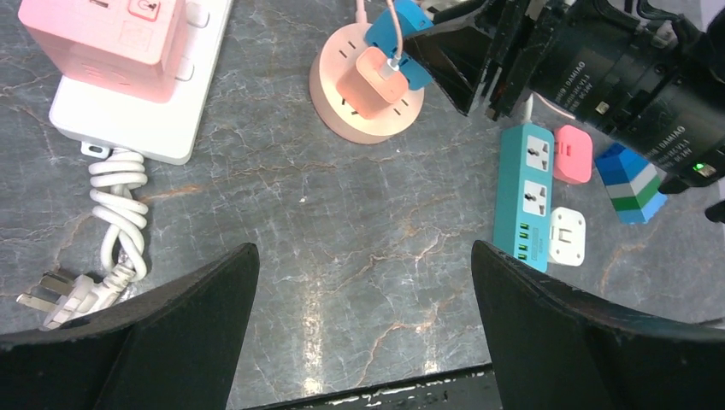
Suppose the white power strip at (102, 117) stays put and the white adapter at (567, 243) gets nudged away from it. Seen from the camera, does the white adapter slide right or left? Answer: right
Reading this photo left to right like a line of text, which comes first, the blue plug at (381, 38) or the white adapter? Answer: the blue plug
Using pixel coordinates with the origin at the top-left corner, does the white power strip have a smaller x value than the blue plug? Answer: yes
